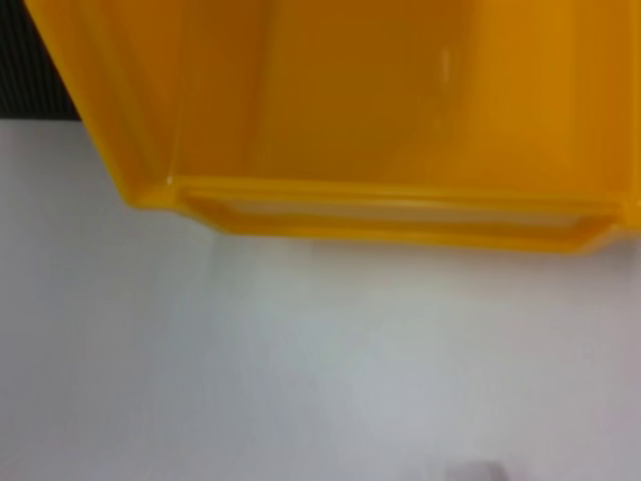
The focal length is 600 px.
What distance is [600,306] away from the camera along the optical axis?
194 mm

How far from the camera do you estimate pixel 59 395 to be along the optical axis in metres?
0.218

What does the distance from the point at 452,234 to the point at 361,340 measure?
0.173 ft

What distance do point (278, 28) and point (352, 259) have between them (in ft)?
0.298

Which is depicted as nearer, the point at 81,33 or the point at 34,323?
the point at 81,33

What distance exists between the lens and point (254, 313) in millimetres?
212

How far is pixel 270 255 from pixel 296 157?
3.6 centimetres

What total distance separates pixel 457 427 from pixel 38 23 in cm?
15.9

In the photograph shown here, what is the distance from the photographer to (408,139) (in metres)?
0.214

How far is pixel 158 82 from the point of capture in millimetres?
156

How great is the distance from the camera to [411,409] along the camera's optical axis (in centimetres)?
19.7

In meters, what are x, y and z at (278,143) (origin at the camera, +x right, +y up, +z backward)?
(-0.017, 0.035, -0.219)

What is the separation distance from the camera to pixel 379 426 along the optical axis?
19.7cm

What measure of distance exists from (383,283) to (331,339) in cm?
2.6

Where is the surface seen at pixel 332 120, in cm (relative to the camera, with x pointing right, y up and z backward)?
(0.2, 4.4, -21.8)

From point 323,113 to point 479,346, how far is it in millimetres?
97

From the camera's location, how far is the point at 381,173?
0.212m

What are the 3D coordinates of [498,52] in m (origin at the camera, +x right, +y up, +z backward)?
(0.060, 0.067, -0.215)

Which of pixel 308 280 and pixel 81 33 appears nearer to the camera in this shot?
pixel 81 33

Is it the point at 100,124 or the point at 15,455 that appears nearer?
the point at 100,124

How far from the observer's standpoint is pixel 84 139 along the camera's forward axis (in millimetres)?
239
